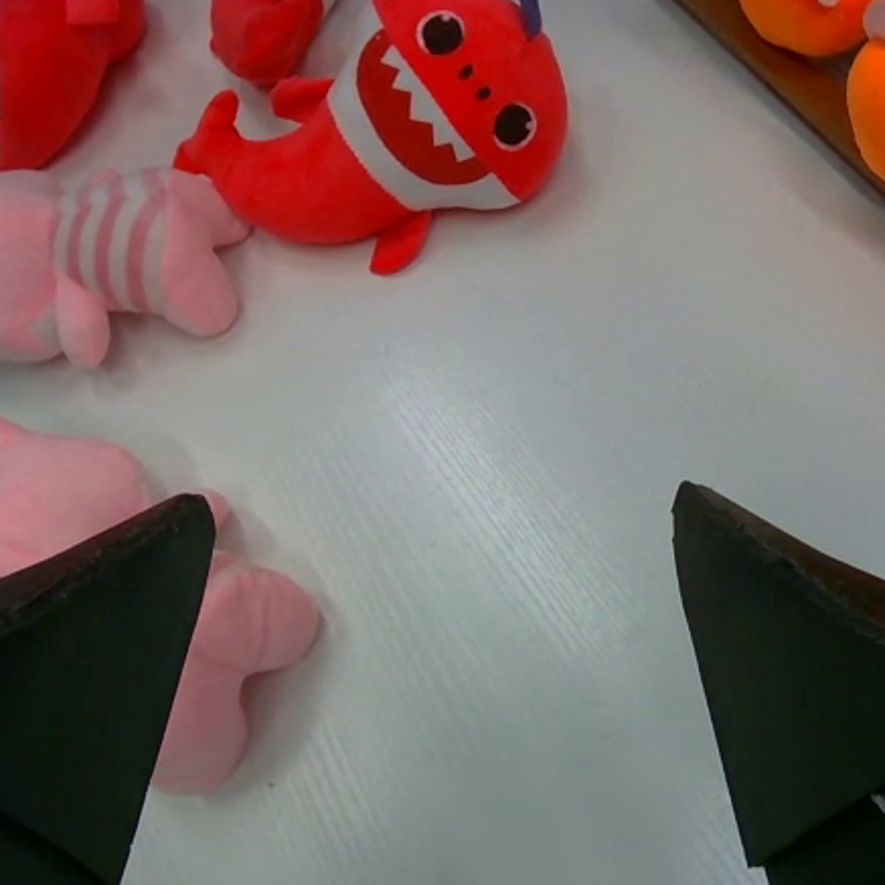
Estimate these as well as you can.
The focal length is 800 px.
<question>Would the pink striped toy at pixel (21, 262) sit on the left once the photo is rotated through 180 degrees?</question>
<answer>no</answer>
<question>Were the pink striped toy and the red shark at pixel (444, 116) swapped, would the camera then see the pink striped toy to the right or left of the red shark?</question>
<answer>right</answer>
